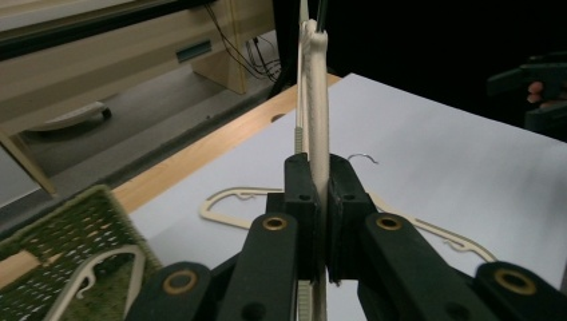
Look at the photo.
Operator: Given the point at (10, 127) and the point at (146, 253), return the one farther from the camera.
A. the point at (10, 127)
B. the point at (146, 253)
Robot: A
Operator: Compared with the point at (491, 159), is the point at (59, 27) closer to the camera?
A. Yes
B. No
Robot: B
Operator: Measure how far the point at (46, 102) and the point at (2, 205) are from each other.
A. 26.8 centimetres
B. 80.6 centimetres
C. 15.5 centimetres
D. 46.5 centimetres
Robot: D
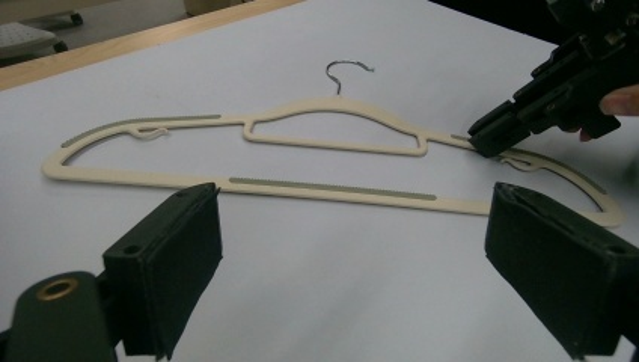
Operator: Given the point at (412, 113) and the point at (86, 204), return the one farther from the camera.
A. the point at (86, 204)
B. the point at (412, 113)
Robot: B
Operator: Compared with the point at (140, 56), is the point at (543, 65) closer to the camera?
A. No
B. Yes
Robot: B
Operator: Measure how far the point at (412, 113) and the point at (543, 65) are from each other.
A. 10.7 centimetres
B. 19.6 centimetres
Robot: A
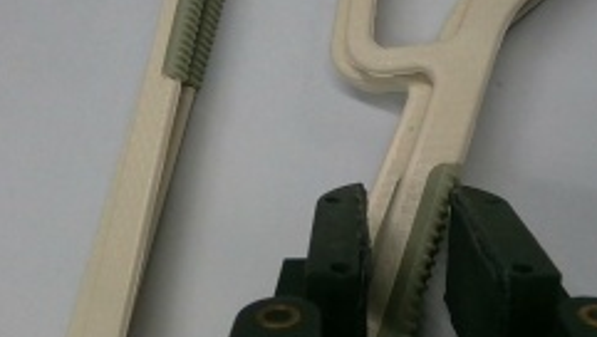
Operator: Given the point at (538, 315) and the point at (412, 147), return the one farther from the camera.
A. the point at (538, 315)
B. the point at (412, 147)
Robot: B
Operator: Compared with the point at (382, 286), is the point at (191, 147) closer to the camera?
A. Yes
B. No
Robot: B
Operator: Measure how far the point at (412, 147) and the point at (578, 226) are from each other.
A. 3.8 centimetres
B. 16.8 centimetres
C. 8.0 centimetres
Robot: A
